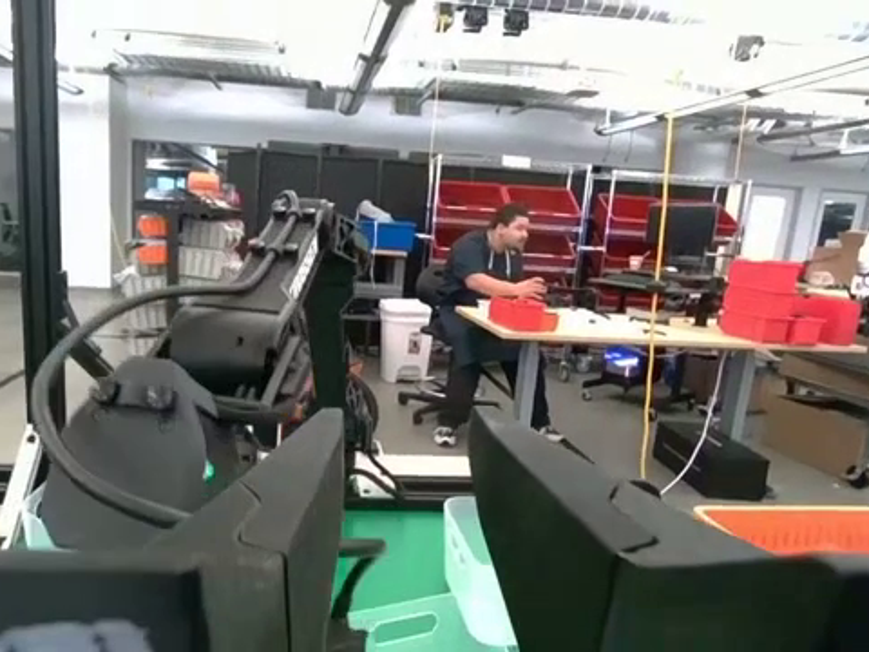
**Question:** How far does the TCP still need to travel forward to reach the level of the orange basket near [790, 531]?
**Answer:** 18.5 cm

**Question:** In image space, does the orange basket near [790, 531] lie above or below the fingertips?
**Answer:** Below

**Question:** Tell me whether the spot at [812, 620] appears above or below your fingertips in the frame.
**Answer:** Below

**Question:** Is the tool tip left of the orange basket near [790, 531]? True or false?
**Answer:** True

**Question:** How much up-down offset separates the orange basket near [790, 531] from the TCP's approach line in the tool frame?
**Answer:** 17.7 cm down

